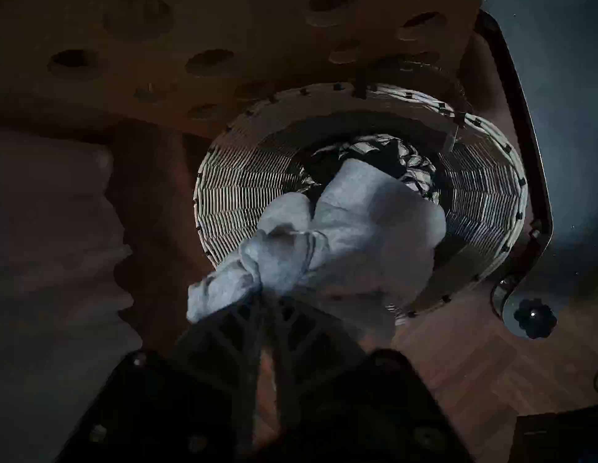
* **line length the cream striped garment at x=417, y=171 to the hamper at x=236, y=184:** 330 mm.
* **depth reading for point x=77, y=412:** 739 mm.
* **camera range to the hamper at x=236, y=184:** 492 mm.
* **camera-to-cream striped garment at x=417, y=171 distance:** 555 mm.
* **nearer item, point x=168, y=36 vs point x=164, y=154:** Point x=168, y=36.
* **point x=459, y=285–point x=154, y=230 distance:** 844 mm.
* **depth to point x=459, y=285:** 341 mm.
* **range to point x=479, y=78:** 545 mm.
